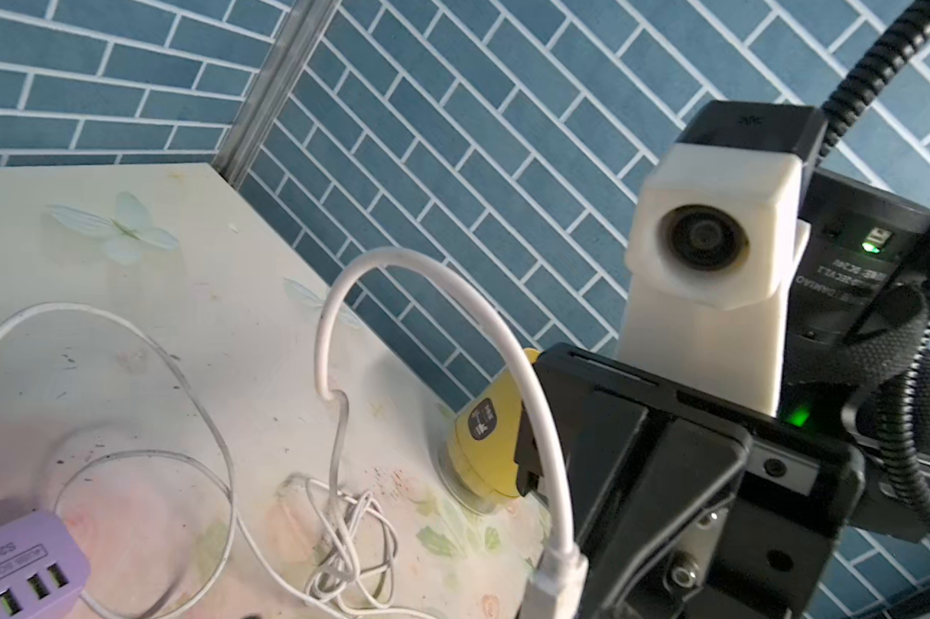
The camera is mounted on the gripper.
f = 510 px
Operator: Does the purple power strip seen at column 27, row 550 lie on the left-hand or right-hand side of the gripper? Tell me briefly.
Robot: Easy: left.
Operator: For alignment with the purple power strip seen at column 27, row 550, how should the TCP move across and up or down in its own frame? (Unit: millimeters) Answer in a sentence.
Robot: It's 210 mm to the left and 130 mm down in the gripper's frame.
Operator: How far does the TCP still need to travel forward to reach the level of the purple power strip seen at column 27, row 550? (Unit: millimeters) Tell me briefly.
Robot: About 127 mm along the axis.
